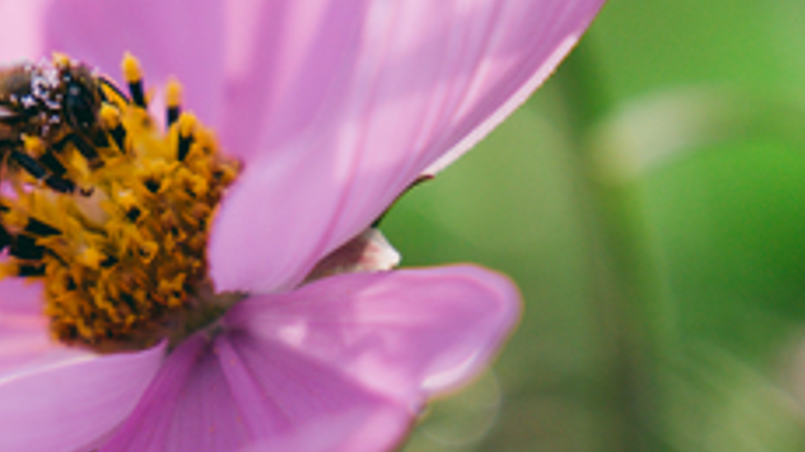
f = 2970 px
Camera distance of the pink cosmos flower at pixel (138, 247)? 14.1 cm
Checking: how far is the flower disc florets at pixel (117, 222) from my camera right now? 14.3 cm
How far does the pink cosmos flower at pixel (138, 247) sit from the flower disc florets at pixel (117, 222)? 0.2 cm
